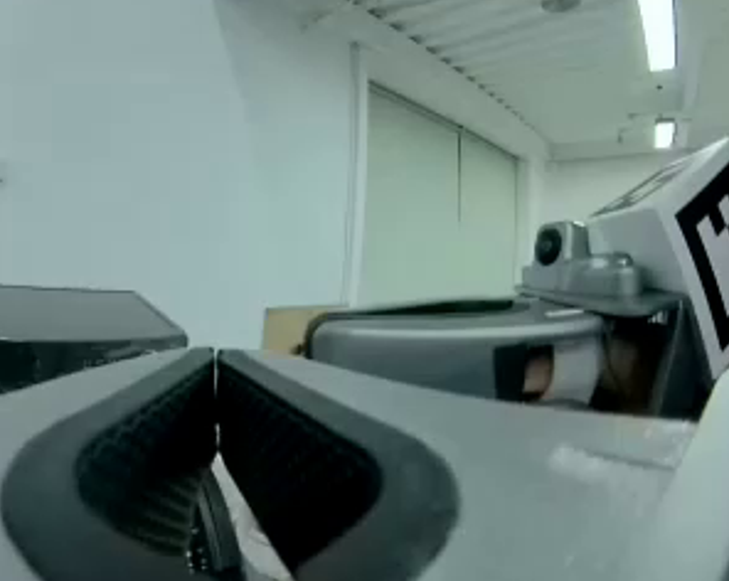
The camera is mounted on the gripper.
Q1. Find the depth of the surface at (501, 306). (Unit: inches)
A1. 7.5 inches

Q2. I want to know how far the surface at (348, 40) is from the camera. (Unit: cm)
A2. 208.4 centimeters

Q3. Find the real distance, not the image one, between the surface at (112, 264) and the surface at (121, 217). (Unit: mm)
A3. 200 millimeters

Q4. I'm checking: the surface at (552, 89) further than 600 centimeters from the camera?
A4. no

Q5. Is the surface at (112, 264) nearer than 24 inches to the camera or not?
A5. no

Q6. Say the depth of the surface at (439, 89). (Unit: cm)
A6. 291.3 centimeters

